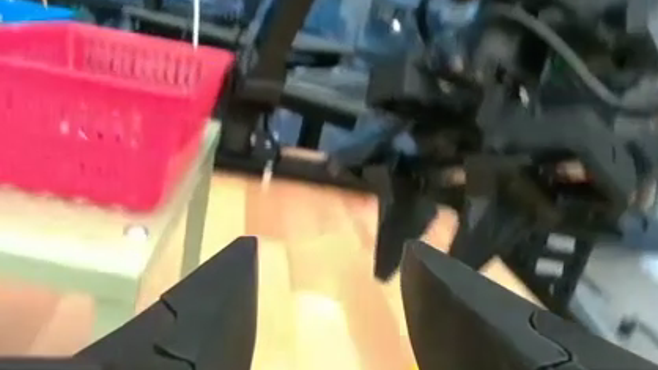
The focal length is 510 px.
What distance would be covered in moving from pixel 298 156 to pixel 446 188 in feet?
1.833

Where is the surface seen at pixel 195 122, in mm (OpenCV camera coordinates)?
(-62, -29, 231)

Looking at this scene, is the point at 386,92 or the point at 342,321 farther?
the point at 342,321

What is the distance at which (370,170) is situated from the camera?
38.0cm

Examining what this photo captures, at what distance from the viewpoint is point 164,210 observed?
225 mm

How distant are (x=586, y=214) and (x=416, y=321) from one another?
9.56 inches

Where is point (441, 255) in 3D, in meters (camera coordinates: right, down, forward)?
(0.021, 0.013, 0.099)

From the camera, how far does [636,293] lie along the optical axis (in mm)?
3164

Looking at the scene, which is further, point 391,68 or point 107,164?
point 391,68

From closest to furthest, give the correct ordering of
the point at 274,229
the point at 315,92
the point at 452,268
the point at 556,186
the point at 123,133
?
1. the point at 452,268
2. the point at 123,133
3. the point at 556,186
4. the point at 274,229
5. the point at 315,92

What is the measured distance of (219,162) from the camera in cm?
80.3

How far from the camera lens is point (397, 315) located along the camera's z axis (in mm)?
525

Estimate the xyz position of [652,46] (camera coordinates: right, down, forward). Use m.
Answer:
(0.175, -0.076, 0.292)

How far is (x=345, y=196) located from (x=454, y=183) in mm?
502

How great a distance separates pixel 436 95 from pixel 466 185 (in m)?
0.056

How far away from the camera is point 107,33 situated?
318mm

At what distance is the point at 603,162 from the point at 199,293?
0.241m

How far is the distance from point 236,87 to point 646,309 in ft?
10.011

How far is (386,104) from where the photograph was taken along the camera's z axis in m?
0.319

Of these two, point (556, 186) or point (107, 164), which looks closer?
point (107, 164)

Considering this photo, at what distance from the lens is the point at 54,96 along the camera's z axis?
18.3 centimetres

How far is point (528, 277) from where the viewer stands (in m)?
0.709

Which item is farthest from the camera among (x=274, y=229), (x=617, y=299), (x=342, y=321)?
(x=617, y=299)
